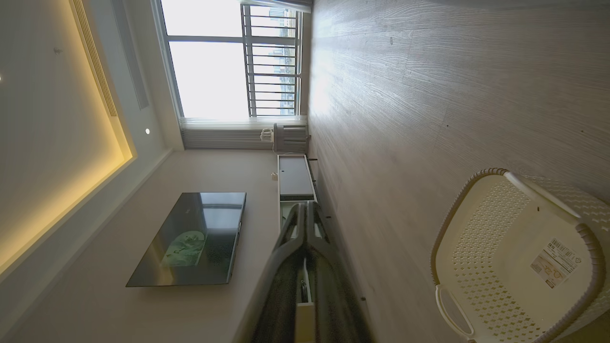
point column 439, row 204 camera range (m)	0.718
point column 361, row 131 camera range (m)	1.339
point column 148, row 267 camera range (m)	1.726
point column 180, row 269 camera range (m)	1.714
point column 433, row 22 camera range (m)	0.702
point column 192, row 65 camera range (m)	3.485
